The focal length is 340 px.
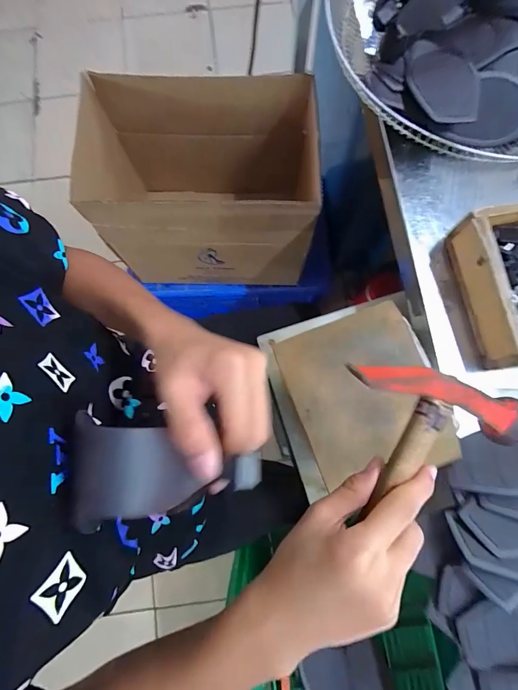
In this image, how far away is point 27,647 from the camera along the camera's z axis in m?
0.20

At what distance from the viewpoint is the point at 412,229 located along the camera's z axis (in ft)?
1.47

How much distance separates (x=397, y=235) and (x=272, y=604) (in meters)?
0.56

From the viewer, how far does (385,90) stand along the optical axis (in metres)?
0.44

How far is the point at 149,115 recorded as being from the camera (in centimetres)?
73.8

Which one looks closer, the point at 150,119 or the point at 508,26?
the point at 508,26

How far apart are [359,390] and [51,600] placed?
302 millimetres

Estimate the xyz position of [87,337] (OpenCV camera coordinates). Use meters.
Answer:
(-0.172, -0.008, 0.338)

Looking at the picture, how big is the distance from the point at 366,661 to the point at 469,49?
90.0cm

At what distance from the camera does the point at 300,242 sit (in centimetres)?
71.1

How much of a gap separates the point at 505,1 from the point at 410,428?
548 mm

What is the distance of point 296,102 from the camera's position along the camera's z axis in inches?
27.22

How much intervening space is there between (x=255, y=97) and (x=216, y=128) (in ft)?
0.40

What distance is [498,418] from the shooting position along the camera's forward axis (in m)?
0.24

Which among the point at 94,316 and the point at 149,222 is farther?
the point at 149,222

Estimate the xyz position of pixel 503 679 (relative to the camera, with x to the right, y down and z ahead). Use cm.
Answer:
(23.9, 32.7, 32.9)

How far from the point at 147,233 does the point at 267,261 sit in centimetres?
27.4

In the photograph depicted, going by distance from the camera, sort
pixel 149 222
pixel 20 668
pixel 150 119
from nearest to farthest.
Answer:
pixel 20 668
pixel 149 222
pixel 150 119

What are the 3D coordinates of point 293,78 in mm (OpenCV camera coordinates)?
(66, -509, 642)

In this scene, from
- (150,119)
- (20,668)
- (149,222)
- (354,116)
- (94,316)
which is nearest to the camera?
(20,668)

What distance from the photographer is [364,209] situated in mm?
1016

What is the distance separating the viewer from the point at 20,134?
1.60 metres

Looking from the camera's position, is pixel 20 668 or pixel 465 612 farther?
pixel 465 612
